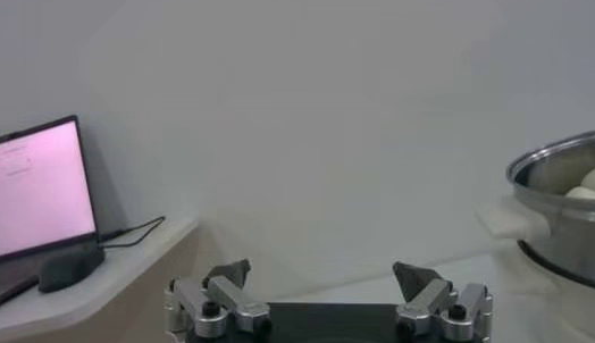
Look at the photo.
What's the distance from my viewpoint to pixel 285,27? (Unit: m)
0.648 m
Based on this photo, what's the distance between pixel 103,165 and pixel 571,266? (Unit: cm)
75.5 cm
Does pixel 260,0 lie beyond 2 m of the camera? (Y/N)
N
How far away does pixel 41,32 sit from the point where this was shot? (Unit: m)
0.709 m
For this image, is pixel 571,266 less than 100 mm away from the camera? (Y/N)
N
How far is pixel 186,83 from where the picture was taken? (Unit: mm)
690 mm
